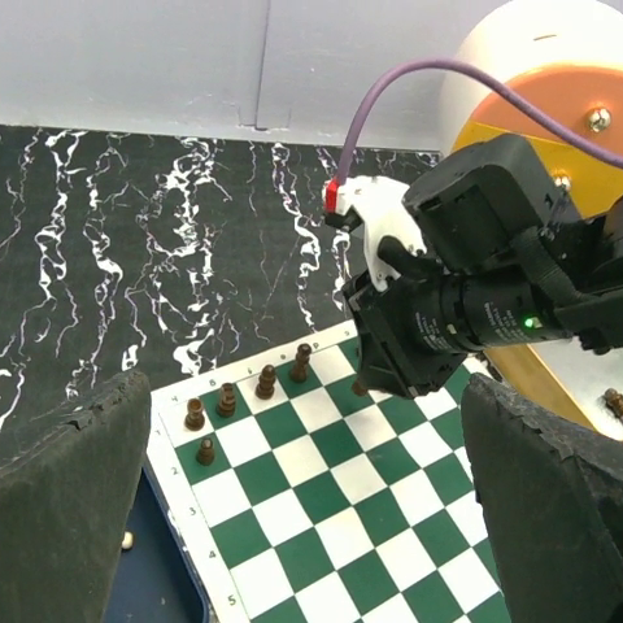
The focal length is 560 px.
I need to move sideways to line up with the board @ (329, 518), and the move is 0.6 in to the right.
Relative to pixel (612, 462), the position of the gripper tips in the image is higher.
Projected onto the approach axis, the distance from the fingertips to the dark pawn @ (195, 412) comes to 6.0 in.
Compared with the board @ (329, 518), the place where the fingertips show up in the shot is higher.
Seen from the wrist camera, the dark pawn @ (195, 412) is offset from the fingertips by 3.7 in to the left.
